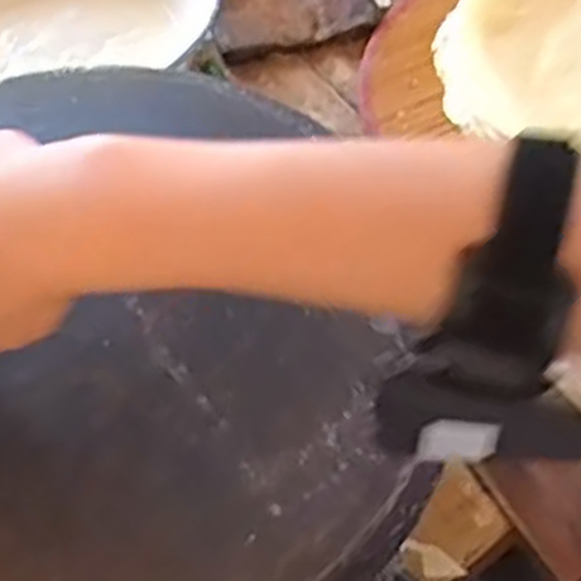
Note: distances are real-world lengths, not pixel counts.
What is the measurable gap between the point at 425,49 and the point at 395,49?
25 mm

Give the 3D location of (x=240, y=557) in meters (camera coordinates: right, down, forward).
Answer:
(-0.022, 0.114, 0.433)

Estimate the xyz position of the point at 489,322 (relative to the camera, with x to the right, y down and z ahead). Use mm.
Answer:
(58, 9, 294)

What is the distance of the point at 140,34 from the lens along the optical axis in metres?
0.794

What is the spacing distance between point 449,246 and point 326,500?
0.197m

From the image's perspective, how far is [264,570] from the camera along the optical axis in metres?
0.431

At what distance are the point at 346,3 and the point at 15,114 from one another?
0.392 meters

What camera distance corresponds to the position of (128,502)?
1.453ft

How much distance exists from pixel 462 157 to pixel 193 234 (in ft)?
0.278

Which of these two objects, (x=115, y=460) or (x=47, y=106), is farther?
(x=47, y=106)

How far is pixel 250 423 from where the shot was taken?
46.7cm

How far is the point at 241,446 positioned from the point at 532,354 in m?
0.192

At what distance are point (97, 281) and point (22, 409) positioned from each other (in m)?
0.187

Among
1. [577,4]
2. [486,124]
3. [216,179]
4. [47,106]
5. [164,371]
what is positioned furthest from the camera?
[577,4]

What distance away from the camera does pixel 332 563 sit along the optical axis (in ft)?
1.441

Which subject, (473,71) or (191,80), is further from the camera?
(473,71)

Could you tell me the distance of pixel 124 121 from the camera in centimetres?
57.3

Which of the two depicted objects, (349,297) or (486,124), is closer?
(349,297)

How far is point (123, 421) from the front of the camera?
1.517 ft

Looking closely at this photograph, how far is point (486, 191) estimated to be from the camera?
0.951 feet

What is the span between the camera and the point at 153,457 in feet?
1.488

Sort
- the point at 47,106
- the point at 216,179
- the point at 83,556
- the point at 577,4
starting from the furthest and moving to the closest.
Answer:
1. the point at 577,4
2. the point at 47,106
3. the point at 83,556
4. the point at 216,179

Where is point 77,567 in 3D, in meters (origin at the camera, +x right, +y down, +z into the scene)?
(-0.092, 0.119, 0.429)
